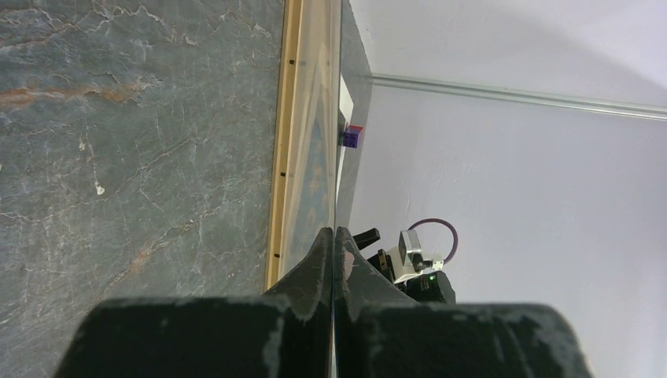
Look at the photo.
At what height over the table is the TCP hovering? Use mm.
approx. 124 mm
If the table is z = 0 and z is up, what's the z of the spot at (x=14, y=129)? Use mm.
approx. 0 mm
